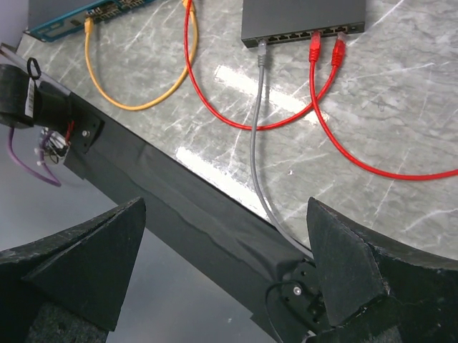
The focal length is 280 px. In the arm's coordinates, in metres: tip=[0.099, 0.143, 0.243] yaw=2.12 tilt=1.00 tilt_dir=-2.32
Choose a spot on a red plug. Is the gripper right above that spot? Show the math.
Red plug: pixel (315, 44)
Where the gripper would land: (304, 195)
Error right in the picture ~ 0.021 m
Error up in the picture ~ 0.192 m
Picture right, in the arm's axes = (cos(yaw), sin(yaw)) = (cos(2.12), sin(2.12)) = (-0.522, 0.853)
Picture up, in the arm's axes = (-sin(yaw), cos(yaw)) = (-0.853, -0.522)
Move = error right * picture right + error up * picture up = 0.021 * (-0.522, 0.853) + 0.192 * (-0.853, -0.522) = (-0.175, -0.082) m
Goal = tip + move = (0.099, 0.143) + (-0.175, -0.082) = (-0.076, 0.061) m
Distance to move = sqrt((-0.175)**2 + (-0.082)**2) = 0.193 m
Lined up (within 0.02 m)? 0.193 >= 0.02, so no
